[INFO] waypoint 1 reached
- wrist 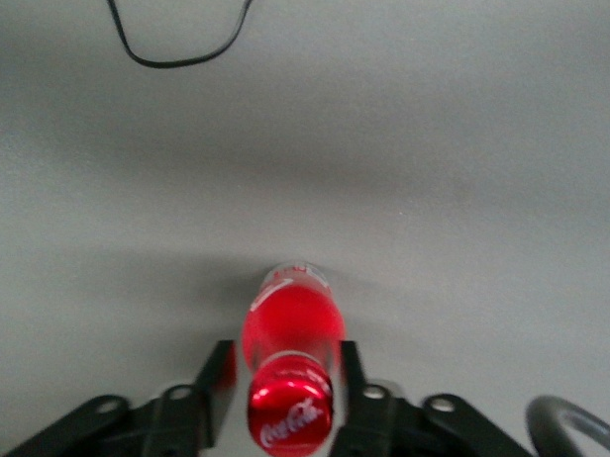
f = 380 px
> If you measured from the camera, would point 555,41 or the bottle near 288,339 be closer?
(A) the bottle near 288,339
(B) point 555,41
(A) the bottle near 288,339
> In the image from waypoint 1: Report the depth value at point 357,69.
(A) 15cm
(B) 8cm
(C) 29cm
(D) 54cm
(C) 29cm
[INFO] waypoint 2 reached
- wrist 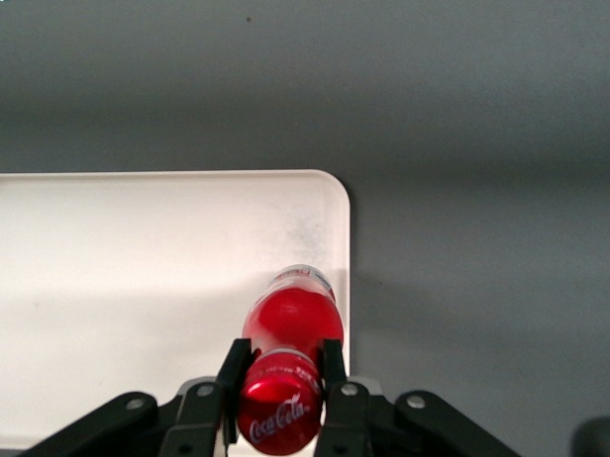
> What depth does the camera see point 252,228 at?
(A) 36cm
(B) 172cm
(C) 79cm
(A) 36cm
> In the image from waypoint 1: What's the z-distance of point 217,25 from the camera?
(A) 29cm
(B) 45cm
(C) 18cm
(A) 29cm
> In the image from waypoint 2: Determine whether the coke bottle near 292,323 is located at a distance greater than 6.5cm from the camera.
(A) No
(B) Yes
(B) Yes
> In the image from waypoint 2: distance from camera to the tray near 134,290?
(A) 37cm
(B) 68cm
(A) 37cm
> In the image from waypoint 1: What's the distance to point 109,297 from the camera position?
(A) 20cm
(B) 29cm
(B) 29cm
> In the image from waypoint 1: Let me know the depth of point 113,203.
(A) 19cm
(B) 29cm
(B) 29cm
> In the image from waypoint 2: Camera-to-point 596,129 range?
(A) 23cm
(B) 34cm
(B) 34cm
